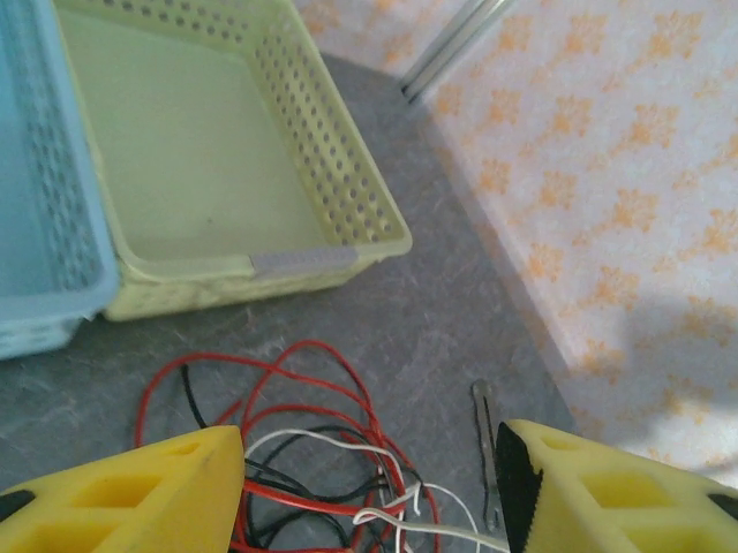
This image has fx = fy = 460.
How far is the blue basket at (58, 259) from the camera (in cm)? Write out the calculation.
Real span ≈ 16.4 cm
Edge pixels: (58, 33), (58, 347)
Span in the image = 347 - 33 = 314 px
Depth = focal length · real span / span in the image = 460 · 16.4 / 314 = 24.0 cm
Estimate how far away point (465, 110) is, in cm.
66.9
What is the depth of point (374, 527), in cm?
30.1
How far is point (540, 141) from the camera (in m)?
0.59
